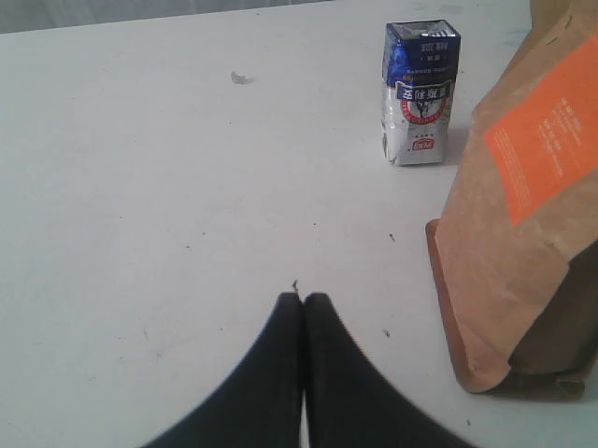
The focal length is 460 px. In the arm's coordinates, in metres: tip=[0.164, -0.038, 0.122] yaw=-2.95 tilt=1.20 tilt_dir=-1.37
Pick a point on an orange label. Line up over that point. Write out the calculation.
Orange label: at (546, 149)
Going straight down, the gripper lands: below the image
Offset right in the image ≈ 0.097 m
Offset up in the image ≈ 0.086 m
Image right, in the arm's axes = (cos(yaw), sin(yaw)) = (cos(-2.95), sin(-2.95)) = (-0.982, -0.190)
Image up, in the arm's axes = (-sin(yaw), cos(yaw)) = (0.190, -0.982)
Move = offset right × image right + offset up × image up = 0.097 × (-0.982, -0.190) + 0.086 × (0.190, -0.982) = (-0.079, -0.103) m
Goal = tip + move = (0.164, -0.038) + (-0.079, -0.103) = (0.085, -0.141) m
Length of the move = √((-0.079)² + (-0.103)²) = 0.130 m
Lined up to begin with (within 0.02 m)? 0.130 ≥ 0.02, so no
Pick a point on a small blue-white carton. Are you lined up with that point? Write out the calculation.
Small blue-white carton: at (420, 93)
Going straight down, the gripper lands: below the image
Offset right in the image ≈ 0.084 m
Offset up in the image ≈ 0.231 m
Image right, in the arm's axes = (cos(yaw), sin(yaw)) = (cos(-2.95), sin(-2.95)) = (-0.982, -0.190)
Image up, in the arm's axes = (-sin(yaw), cos(yaw)) = (0.190, -0.982)
Move = offset right × image right + offset up × image up = 0.084 × (-0.982, -0.190) + 0.231 × (0.190, -0.982) = (-0.039, -0.243) m
Goal = tip + move = (0.164, -0.038) + (-0.039, -0.243) = (0.125, -0.281) m
Length of the move = √((-0.039)² + (-0.243)²) = 0.246 m
Lined up (within 0.02 m)? 0.246 ≥ 0.02, so no
